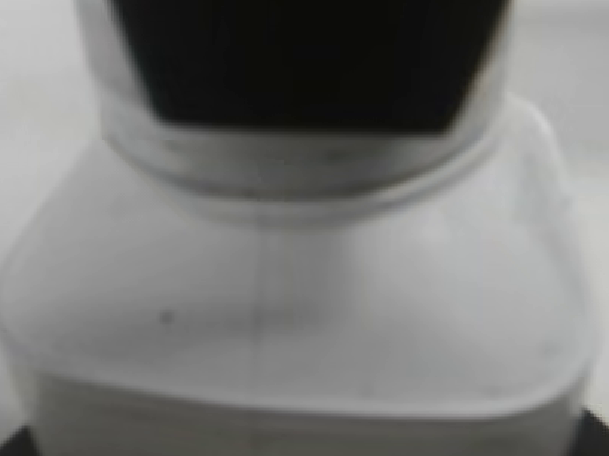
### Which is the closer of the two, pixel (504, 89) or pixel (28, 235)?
Pixel (28, 235).

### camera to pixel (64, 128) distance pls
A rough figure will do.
Approx. 256 mm.

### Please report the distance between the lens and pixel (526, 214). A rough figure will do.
Approx. 208 mm.

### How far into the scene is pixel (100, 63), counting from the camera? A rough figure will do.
Approx. 289 mm.

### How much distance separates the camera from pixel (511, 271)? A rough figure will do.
Approx. 189 mm.

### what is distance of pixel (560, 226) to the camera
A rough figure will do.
Approx. 202 mm.

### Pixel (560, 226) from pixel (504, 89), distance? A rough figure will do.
Approx. 74 mm.

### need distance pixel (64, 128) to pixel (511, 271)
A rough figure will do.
Approx. 160 mm.

